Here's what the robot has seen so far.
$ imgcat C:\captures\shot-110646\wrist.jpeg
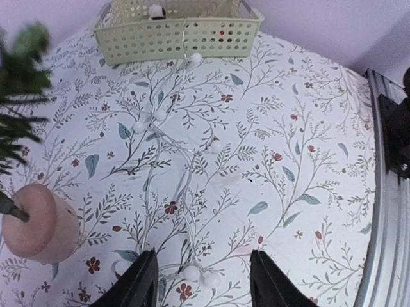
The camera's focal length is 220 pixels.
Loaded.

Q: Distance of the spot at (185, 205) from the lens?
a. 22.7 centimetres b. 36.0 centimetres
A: a
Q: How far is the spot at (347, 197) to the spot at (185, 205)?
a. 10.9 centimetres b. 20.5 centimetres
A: b
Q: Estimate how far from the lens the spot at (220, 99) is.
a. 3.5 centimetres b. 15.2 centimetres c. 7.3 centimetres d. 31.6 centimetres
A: d
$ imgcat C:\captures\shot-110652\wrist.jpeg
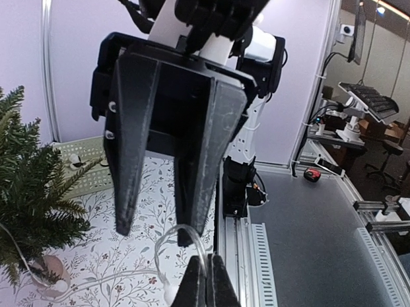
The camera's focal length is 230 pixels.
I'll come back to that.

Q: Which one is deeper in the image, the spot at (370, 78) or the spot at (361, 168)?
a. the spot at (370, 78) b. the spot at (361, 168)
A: a
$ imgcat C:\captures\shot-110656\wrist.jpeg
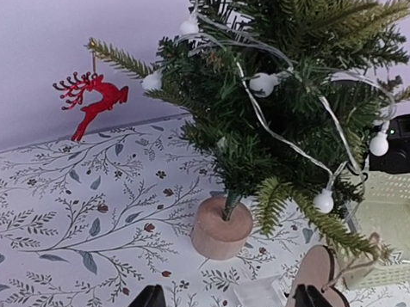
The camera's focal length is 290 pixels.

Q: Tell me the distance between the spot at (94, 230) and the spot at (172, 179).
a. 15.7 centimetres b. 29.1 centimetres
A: a
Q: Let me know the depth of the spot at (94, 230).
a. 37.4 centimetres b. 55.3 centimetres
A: a
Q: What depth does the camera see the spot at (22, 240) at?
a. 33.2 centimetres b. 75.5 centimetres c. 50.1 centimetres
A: a
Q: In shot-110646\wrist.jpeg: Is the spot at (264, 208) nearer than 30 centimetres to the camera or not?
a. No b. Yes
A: b
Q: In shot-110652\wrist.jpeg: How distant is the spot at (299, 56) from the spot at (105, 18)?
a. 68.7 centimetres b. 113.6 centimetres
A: a
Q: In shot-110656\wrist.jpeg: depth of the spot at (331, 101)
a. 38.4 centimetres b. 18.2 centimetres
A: b
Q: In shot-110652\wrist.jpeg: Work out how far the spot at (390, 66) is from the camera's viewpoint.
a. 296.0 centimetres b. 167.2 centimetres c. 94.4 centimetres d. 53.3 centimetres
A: a
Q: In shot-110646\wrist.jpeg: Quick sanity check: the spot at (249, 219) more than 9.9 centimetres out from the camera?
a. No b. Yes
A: b
